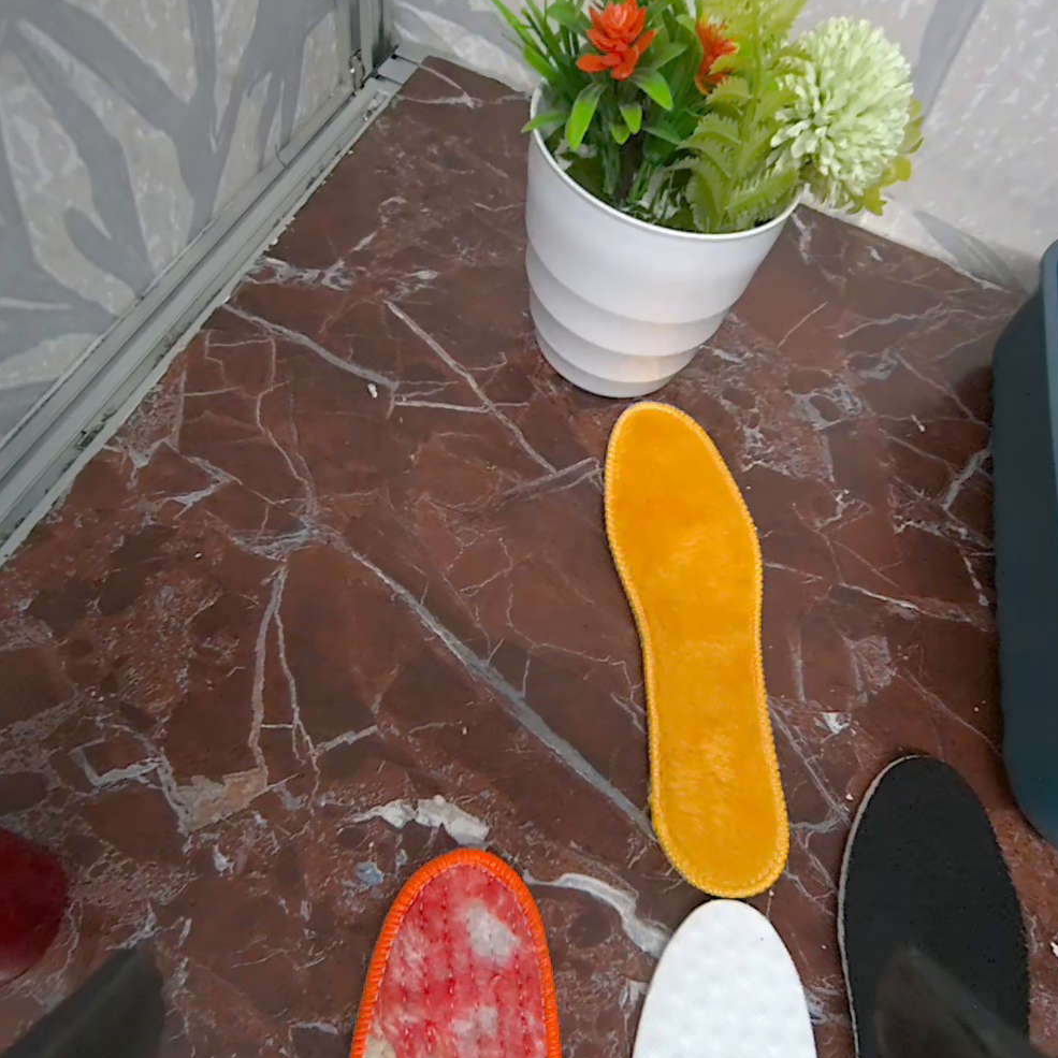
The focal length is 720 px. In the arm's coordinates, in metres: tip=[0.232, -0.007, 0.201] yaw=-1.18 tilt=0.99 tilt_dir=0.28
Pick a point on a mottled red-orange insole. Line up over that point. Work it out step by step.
Mottled red-orange insole: at (457, 1042)
Spot straight below the gripper: (435, 1008)
Gap right in the image: about 0.009 m
Gap up in the image: about -0.010 m
Image right, in the arm's axes = (cos(yaw), sin(yaw)) = (cos(-1.18), sin(-1.18)) = (0.381, -0.925)
Image up, in the arm's axes = (-sin(yaw), cos(yaw)) = (0.925, 0.381)
Move = gap right * image right + gap up * image up = 0.009 * (0.381, -0.925) + (-0.010) * (0.925, 0.381) = (-0.006, -0.012) m
Target = tip + move = (0.232, -0.007) + (-0.006, -0.012) = (0.226, -0.019) m
Distance to move = sqrt((-0.006)^2 + (-0.012)^2) = 0.013 m
Lined up already (within 0.02 m)? 0.013 < 0.02, so yes
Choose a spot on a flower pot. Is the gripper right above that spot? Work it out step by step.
Flower pot: at (635, 290)
Spot straight below the gripper: (435, 1008)
Gap right in the image: about 0.068 m
Gap up in the image: about 0.264 m
Image right, in the arm's axes = (cos(yaw), sin(yaw)) = (cos(-1.18), sin(-1.18)) = (0.381, -0.925)
Image up, in the arm's axes = (-sin(yaw), cos(yaw)) = (0.925, 0.381)
Move = gap right * image right + gap up * image up = 0.068 * (0.381, -0.925) + 0.264 * (0.925, 0.381) = (0.270, 0.038) m
Target = tip + move = (0.232, -0.007) + (0.270, 0.038) = (0.502, 0.031) m
Distance to move = sqrt(0.270^2 + 0.038^2) = 0.273 m
Lined up (within 0.02 m)? 0.273 >= 0.02, so no
